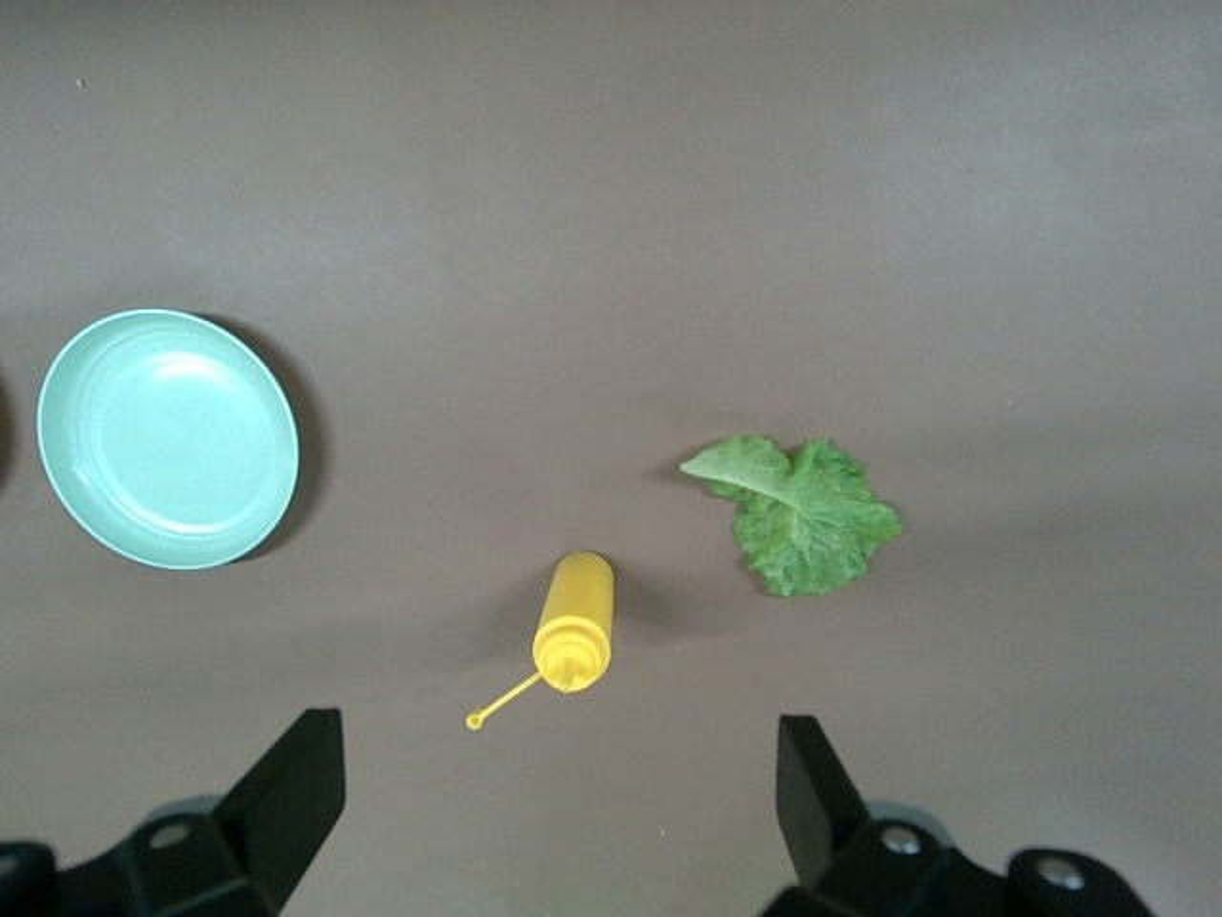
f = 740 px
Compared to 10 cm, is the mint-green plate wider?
Yep.

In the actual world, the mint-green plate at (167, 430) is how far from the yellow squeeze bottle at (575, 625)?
~36.5 cm.

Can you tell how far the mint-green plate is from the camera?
~56.7 cm.

